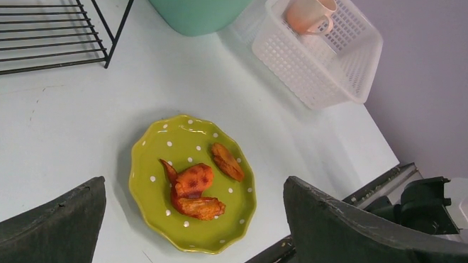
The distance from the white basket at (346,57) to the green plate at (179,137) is 22.7 inches.
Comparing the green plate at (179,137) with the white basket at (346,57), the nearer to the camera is the green plate.
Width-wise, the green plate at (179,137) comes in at 7.5 inches.
